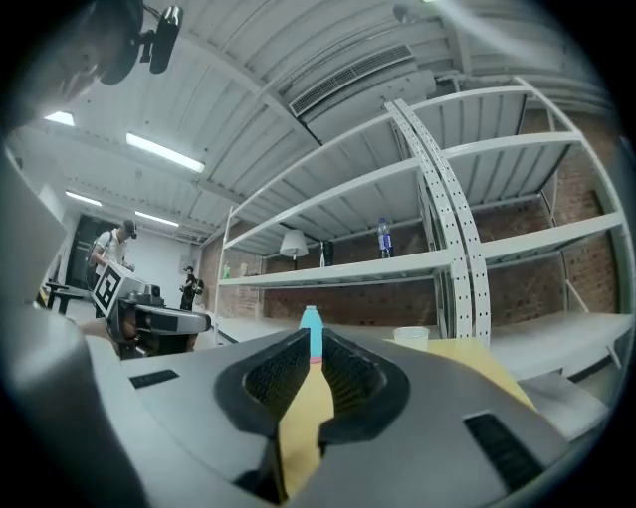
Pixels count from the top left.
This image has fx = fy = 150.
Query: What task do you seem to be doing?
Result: Possibly picking up or moving a small object
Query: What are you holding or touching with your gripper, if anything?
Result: There is a slim object with a light blue top and a yellowish lower part between the jaws, but it isn't clear whether they are gripping it.
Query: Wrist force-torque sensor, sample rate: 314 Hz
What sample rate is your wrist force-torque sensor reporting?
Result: 314 Hz
Query: So is the cup @ (410, 337) further from the camera than 0.1 meters, would you say? (Y/N)
Result: Y
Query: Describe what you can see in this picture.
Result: A fisheye view past a gripper's dark jaws shows white metal shelves against a brick wall with a lamp and a bottle on them, a pale cup nearby, and people in the background of a room with a white ceiling.
Query: Tell me which of the surface at (266, 246) and the surface at (184, 180) is more distant from the lens.
Result: the surface at (184, 180)
Query: Find the depth of the surface at (222, 131).
Result: 1.42 meters
